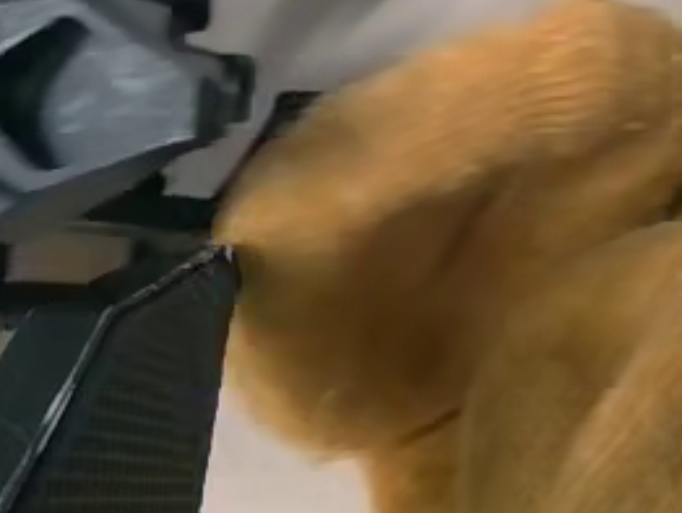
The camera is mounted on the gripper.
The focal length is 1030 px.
[request] Pick the nearer of point column 154, row 339 and point column 482, row 55.
[reply] point column 154, row 339
[request] Pick the nearer of point column 443, row 141 and point column 415, row 29.
[reply] point column 443, row 141
[request] Point column 610, row 441 is how far from the camera?
[reply] 3.9 inches
[request] How far is point column 298, row 152 from point column 482, row 55?
[reply] 0.9 inches
[request] If I'm looking through this camera, how far away is point column 298, row 152?
[reply] 4.6 inches
